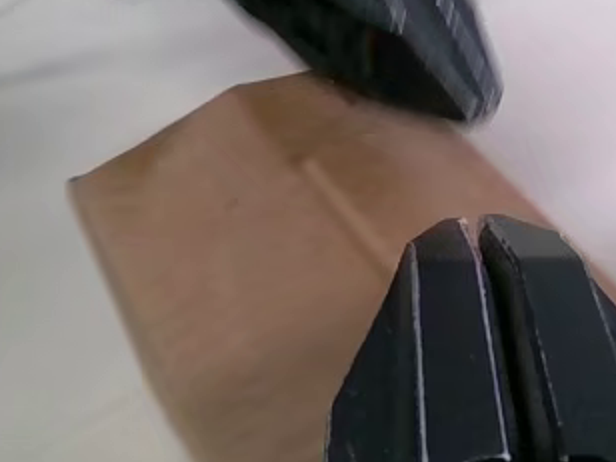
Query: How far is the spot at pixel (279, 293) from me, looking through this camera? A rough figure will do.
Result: 12 centimeters.
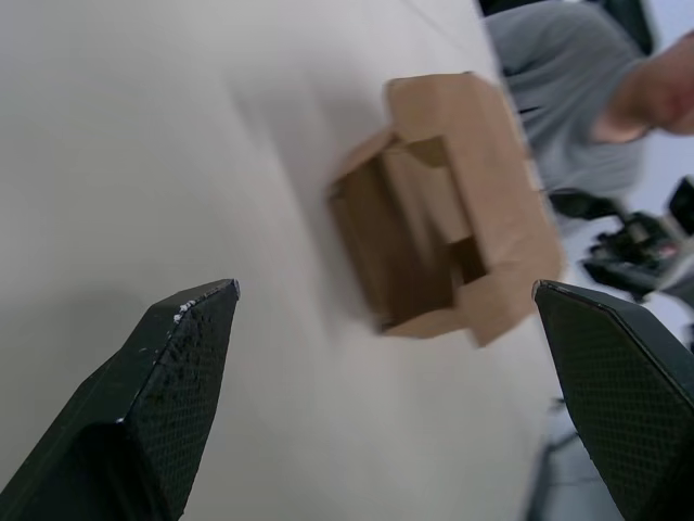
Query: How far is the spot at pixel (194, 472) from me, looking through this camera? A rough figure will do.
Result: 7 centimeters.
